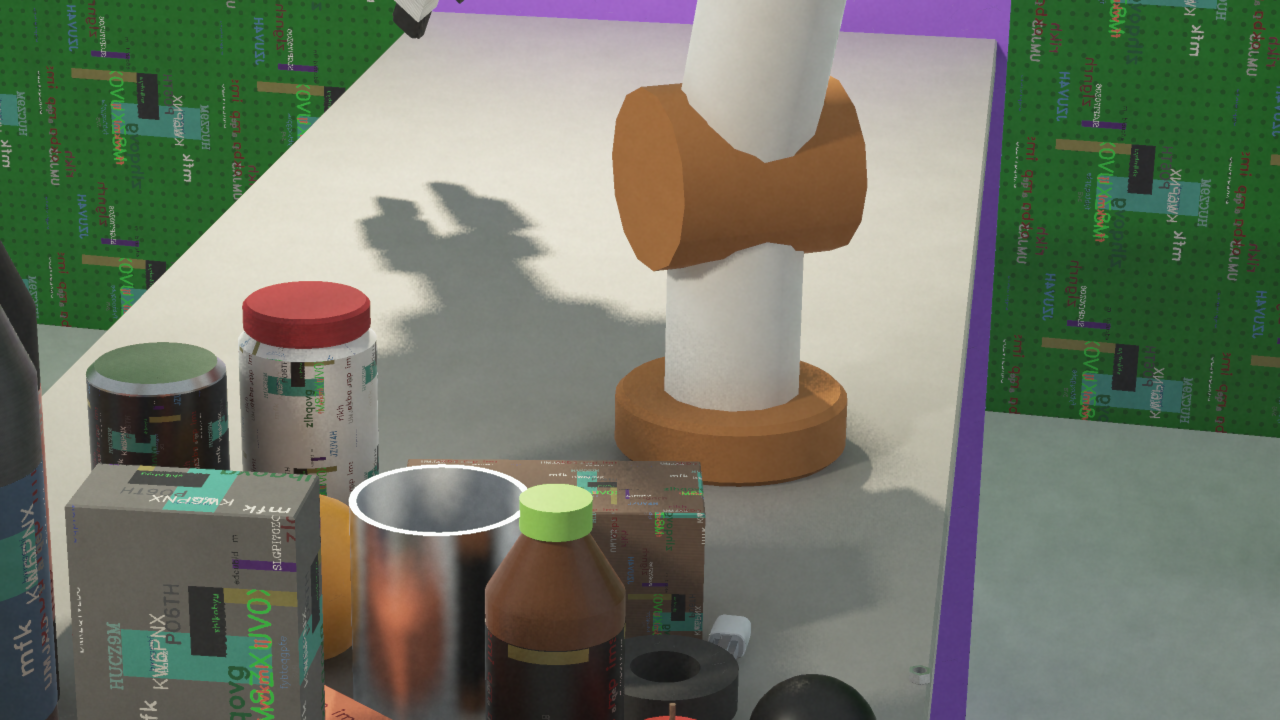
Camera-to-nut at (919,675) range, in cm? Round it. ~127cm
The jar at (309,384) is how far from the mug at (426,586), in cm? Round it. ~17cm
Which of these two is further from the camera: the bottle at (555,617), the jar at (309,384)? the jar
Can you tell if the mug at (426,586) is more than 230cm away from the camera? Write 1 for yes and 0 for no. 0
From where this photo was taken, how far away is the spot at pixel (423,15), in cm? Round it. ~188cm
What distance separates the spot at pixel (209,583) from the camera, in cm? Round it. ~101cm
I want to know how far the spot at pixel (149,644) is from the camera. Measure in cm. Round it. ~103cm
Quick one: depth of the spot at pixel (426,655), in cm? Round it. ~118cm
